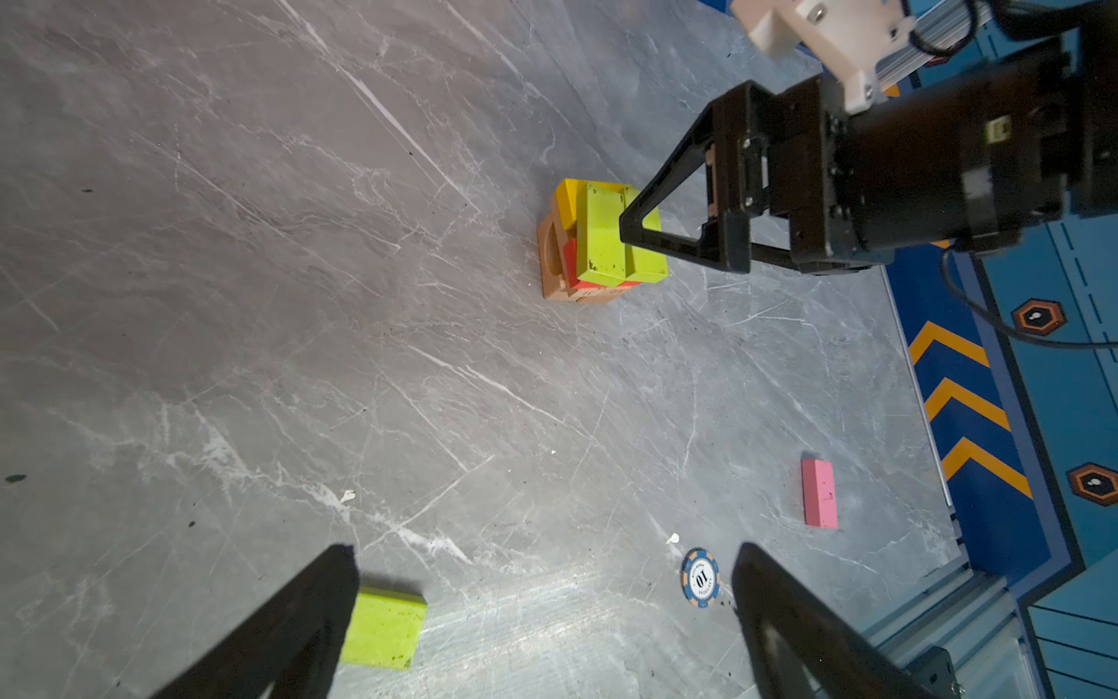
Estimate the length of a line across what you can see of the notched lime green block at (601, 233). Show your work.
True span ≈ 6.4 cm
Edges: (601, 186), (601, 284)
Span in pixels = 284 − 186 = 98 px
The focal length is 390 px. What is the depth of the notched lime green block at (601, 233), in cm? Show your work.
Distance = focal length × true span / span in pixels = 390 × 6.4 / 98 = 25.5 cm
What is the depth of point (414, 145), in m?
0.296
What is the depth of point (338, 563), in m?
0.087
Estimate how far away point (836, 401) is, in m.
0.458
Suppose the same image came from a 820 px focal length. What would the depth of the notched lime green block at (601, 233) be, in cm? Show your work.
Distance = focal length × true span / span in pixels = 820 × 6.4 / 98 = 53.6 cm
